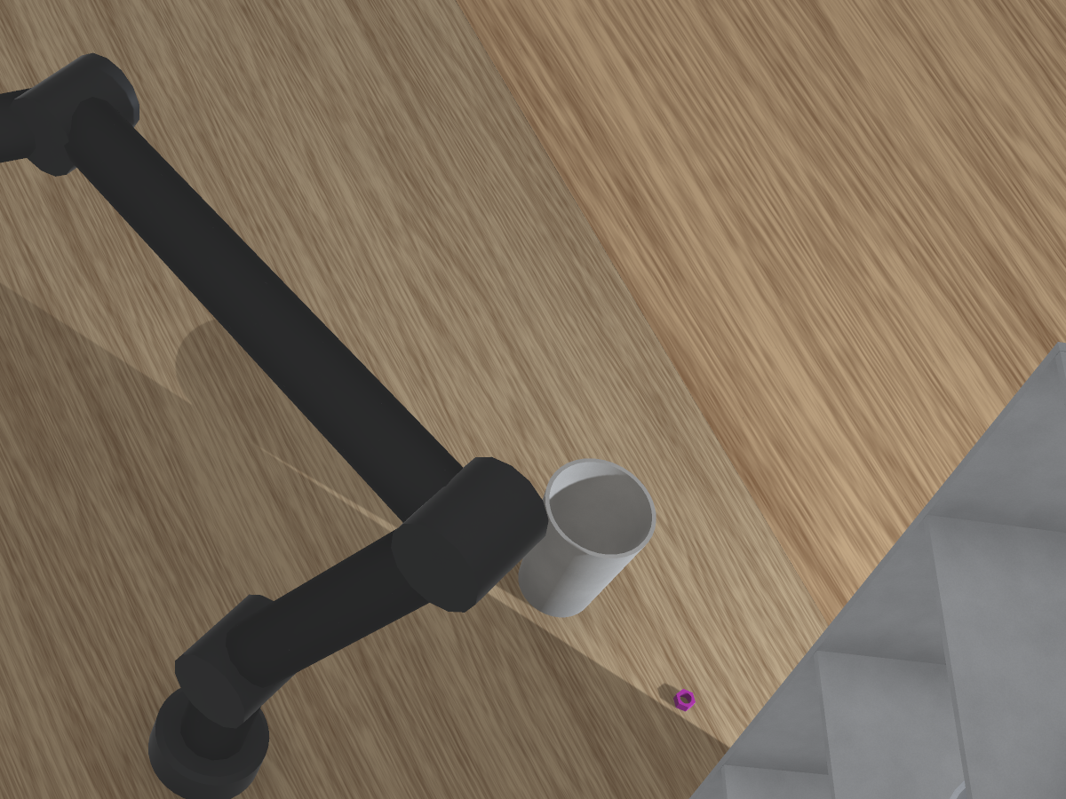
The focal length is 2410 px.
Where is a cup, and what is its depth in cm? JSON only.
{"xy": [594, 523], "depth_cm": 170.7}
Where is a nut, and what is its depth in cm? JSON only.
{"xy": [686, 695], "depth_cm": 169.9}
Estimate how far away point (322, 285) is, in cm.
181.3
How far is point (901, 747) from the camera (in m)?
1.357
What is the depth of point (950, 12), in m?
3.386
